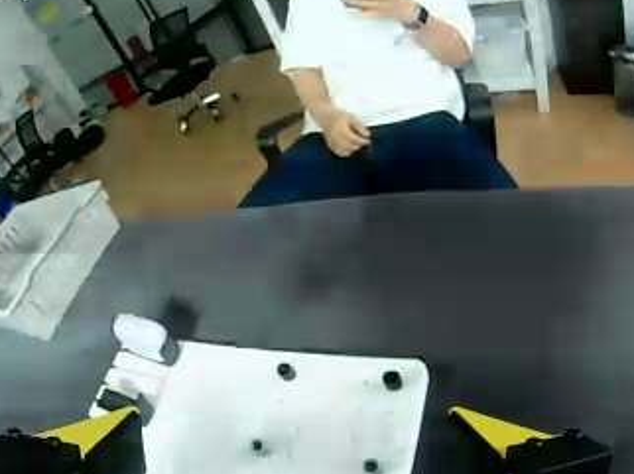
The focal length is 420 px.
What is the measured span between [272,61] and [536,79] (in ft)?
8.024

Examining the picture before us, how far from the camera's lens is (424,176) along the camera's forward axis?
802 mm

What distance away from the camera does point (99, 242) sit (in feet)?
1.807

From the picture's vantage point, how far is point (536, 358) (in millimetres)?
242

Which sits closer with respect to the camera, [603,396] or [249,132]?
[603,396]

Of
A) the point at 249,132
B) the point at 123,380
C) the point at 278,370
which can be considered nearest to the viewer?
the point at 278,370

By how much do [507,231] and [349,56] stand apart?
0.793m

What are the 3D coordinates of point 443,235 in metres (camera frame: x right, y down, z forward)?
(0.109, -0.003, 0.349)

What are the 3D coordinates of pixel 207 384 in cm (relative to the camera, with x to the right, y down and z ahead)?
(-8.9, 11.9, 31.5)

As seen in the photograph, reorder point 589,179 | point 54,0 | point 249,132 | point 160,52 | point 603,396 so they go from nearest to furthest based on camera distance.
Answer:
point 603,396, point 589,179, point 249,132, point 160,52, point 54,0

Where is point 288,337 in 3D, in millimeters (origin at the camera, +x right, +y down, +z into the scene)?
(-23, 81, 330)

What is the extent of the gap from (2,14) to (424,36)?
15.761 feet

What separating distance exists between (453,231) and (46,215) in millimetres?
677

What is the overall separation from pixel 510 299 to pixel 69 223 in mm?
529

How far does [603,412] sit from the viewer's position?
19.7cm

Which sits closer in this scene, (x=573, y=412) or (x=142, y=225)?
(x=573, y=412)

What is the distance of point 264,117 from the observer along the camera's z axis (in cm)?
258.1

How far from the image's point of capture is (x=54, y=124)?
3.954m

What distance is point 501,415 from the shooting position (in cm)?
22.4

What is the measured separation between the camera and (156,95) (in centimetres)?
263.2

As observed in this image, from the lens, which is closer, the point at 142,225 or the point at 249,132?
the point at 142,225

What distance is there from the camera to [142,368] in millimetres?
354

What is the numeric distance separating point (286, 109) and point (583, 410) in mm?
2544
